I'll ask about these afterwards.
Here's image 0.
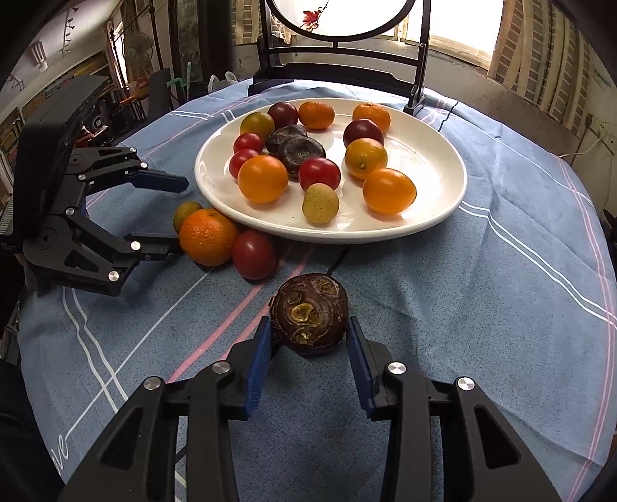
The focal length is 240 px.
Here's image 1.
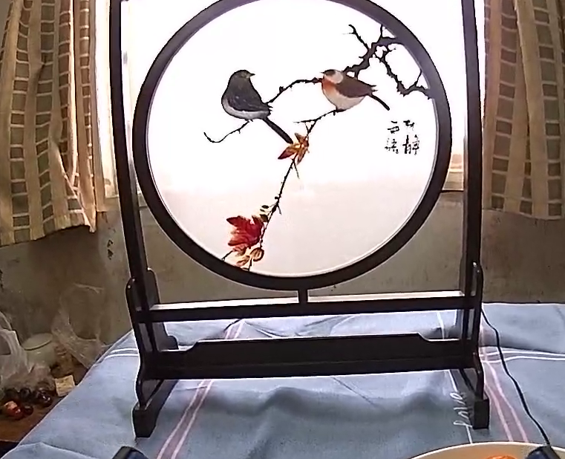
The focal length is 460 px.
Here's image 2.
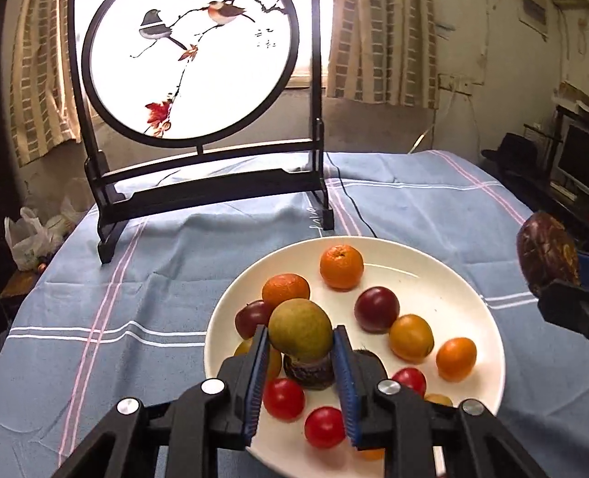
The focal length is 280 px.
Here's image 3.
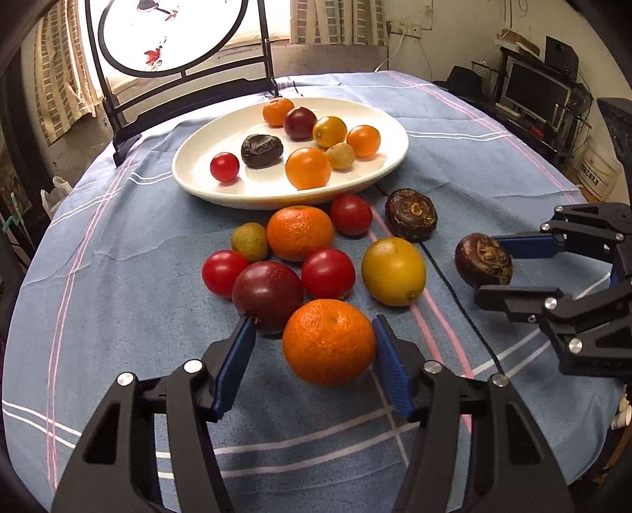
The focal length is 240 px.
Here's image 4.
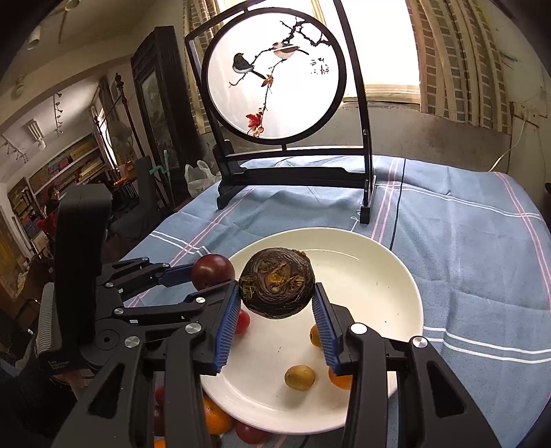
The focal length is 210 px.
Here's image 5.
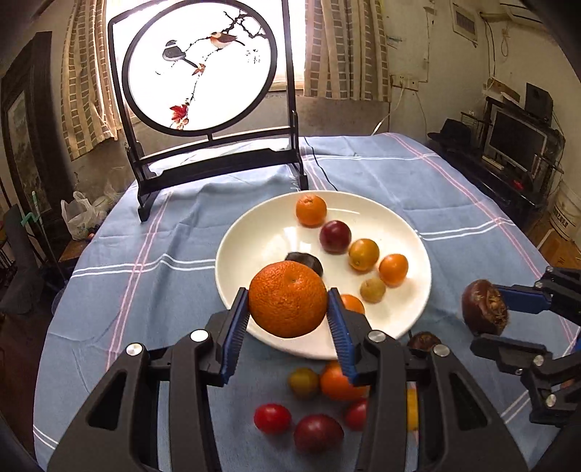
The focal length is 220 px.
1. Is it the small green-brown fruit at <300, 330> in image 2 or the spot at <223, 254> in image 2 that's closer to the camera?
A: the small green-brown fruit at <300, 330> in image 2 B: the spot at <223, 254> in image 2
A
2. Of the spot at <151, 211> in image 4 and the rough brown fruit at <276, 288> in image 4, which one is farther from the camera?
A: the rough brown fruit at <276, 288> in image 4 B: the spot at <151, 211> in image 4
B
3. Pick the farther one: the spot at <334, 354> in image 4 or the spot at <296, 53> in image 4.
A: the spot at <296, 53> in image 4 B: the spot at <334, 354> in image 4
A
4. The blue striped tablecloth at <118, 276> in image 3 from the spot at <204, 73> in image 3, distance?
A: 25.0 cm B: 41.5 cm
B
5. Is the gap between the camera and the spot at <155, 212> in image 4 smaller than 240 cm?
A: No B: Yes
B
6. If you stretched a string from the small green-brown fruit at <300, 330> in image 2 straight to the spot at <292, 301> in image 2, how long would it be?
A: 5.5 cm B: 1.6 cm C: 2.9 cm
B
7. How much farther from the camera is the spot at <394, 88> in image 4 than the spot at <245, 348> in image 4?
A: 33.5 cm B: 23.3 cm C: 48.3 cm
C
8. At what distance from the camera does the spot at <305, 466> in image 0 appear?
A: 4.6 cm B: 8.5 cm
B
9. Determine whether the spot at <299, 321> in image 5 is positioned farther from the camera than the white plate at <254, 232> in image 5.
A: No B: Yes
A
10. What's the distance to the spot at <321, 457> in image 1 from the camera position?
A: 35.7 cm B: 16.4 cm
A
